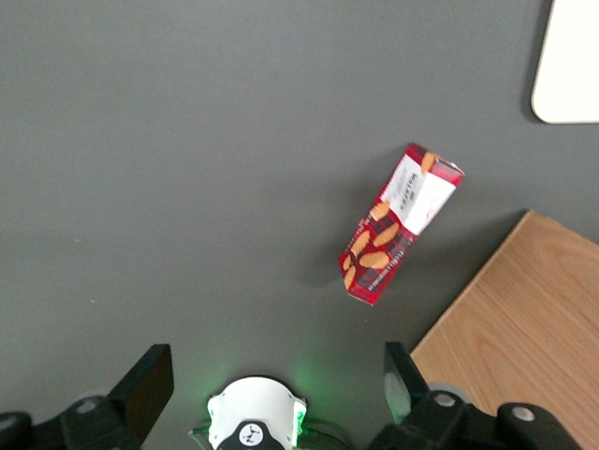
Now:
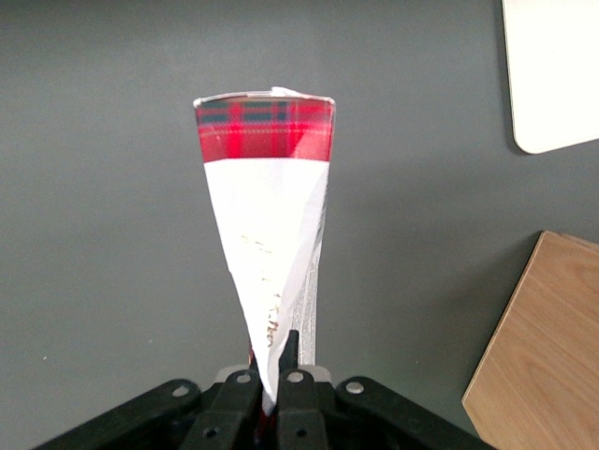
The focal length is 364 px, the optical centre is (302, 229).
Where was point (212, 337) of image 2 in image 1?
[153, 250]
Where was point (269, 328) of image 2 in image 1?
moved
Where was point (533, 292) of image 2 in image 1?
[503, 271]
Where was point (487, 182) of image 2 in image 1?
[489, 144]
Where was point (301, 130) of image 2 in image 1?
moved
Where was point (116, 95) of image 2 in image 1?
out of view
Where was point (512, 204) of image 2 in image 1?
[507, 175]
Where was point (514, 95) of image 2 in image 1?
[548, 49]
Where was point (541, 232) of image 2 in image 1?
[526, 211]
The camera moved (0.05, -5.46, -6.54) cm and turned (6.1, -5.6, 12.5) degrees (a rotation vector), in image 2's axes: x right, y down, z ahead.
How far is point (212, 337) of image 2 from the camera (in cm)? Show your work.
In image 1: (153, 250)
Lens distortion: small
Without the rotation = (153, 250) rotated by (-6.1, 5.6, -12.5) degrees = (203, 315)
Disparity in y = 315 - 337 = -22 px
Pixels from centre = 315 - 229 = 86 px
Depth = (focal length * move down - pixels from centre * move ahead) / disparity = (364 * (-5.46) - 86 * (-6.54)) / (-22) = (-1987.44 - (-562.44)) / (-22) = -1425 / (-22) = 64.8 cm
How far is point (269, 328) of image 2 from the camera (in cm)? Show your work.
In image 1: it moved, so can't triangulate
Depth by eye ≈ 12.0 cm
